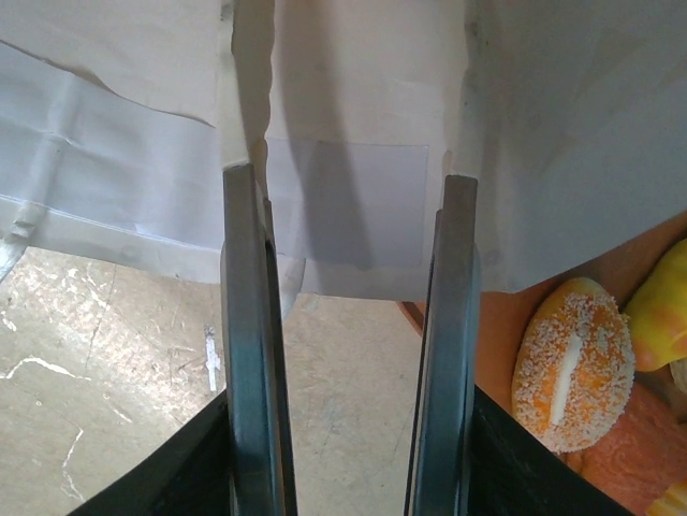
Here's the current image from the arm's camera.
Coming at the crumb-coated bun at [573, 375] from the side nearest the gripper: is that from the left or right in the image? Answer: Left.
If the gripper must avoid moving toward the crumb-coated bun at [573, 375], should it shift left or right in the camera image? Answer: Left.
